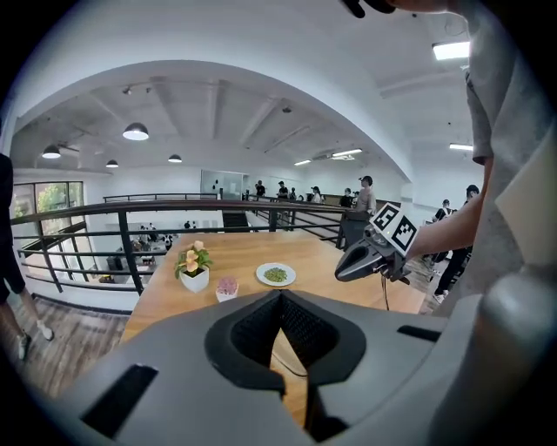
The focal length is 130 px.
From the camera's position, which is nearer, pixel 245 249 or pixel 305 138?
pixel 245 249

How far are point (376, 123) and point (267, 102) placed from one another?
8.787ft

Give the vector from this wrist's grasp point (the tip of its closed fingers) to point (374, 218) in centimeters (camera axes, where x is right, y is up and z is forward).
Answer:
(21.2, 6.9, 15.3)

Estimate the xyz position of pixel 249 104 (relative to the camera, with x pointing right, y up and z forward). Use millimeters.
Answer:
(-811, 3341, 2865)

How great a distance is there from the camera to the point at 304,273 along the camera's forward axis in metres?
0.536

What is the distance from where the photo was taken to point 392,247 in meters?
0.208

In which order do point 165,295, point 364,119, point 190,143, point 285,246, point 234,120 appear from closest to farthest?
point 165,295
point 285,246
point 364,119
point 234,120
point 190,143

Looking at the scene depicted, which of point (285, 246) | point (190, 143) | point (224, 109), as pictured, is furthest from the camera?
point (190, 143)

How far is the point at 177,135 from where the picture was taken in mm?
3821

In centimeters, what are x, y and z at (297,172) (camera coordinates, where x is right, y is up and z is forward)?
(93.5, 265.4, 629.3)

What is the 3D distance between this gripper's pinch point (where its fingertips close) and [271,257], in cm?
55.9

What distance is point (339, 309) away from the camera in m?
0.070

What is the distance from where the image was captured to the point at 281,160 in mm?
6219

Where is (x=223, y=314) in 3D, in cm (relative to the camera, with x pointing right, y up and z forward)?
(-3.3, -5.4, 6.7)

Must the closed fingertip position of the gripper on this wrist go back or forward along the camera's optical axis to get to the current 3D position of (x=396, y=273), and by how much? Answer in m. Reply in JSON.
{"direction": "forward", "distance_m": 0.106}

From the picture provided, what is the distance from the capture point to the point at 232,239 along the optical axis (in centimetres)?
84.0

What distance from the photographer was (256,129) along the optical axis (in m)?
4.166

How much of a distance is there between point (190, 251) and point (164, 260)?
0.956 feet

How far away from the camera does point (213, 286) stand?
396 millimetres

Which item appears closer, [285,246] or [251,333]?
[251,333]

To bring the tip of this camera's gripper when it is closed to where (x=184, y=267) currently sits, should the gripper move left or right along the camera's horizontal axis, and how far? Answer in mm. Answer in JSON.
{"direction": "left", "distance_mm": 280}

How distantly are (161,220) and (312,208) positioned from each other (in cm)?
605.3

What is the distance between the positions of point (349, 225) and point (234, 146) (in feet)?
19.394

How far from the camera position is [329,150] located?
4.832 meters

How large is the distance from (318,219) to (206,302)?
7.818 ft

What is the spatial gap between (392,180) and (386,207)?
207.99 inches

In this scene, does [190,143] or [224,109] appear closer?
[224,109]
